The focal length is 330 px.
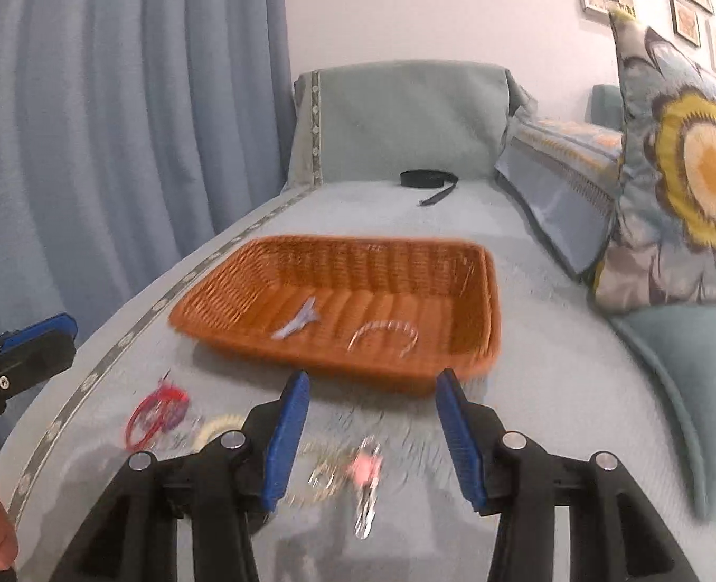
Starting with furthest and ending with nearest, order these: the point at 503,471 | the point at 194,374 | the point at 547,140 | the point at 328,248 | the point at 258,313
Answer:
the point at 547,140, the point at 328,248, the point at 258,313, the point at 194,374, the point at 503,471

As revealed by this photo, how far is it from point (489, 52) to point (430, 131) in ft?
1.556

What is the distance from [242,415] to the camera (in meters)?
0.248

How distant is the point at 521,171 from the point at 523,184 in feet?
0.179

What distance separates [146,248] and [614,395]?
2.846 ft

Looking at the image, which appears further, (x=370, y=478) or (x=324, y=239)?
(x=324, y=239)

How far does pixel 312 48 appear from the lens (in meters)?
1.075

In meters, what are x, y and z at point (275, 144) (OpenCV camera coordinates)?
(-0.323, -0.569, 1.148)

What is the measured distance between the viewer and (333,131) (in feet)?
3.533

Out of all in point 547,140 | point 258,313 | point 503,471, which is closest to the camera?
point 503,471

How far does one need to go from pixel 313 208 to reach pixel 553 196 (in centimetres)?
55.3

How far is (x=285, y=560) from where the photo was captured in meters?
0.144

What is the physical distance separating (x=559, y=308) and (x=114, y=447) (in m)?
0.512

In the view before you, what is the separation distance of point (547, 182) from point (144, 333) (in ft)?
2.555

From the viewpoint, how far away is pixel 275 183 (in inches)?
46.32

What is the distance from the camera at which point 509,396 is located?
0.793 ft

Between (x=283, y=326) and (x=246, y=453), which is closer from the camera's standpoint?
(x=246, y=453)

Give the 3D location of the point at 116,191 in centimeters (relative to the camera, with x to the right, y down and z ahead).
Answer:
(-53.4, -22.2, 54.8)

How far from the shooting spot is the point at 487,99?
3.015 ft

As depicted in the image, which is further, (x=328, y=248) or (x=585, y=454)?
(x=328, y=248)

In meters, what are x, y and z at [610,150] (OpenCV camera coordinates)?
(0.416, -0.240, 0.384)

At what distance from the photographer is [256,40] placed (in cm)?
88.1

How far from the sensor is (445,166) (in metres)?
1.019
